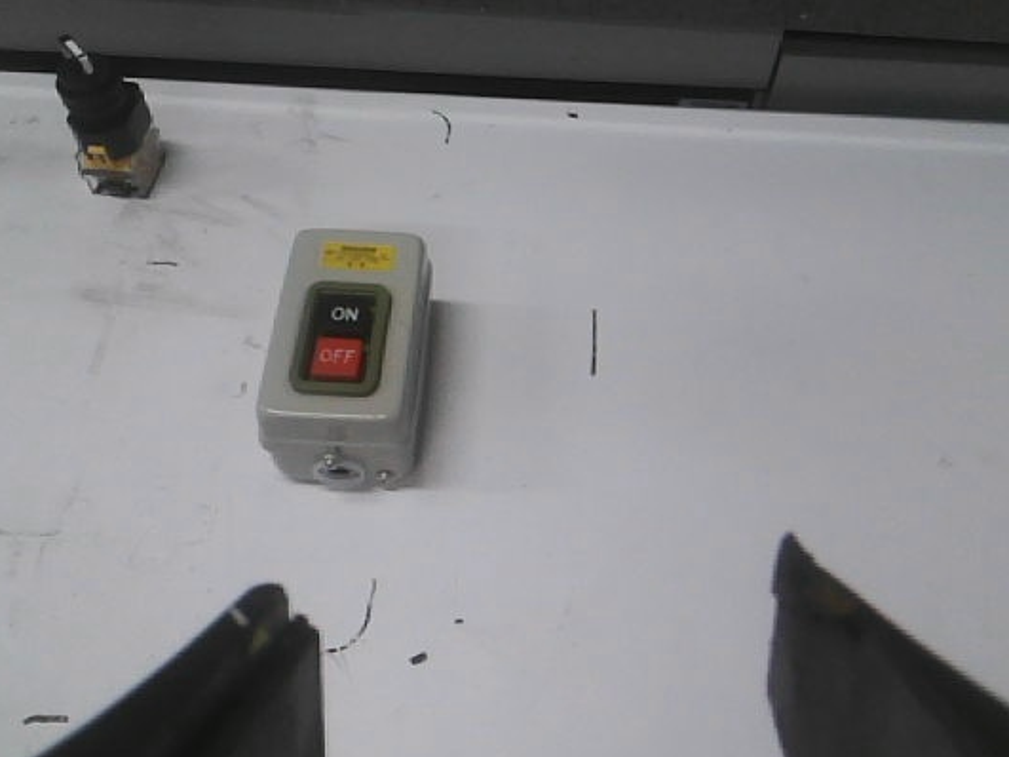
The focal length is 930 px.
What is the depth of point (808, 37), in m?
0.483
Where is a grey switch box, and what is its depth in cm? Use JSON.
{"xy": [339, 406], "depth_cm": 34.4}
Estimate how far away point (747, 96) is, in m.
0.521
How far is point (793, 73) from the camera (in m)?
0.503
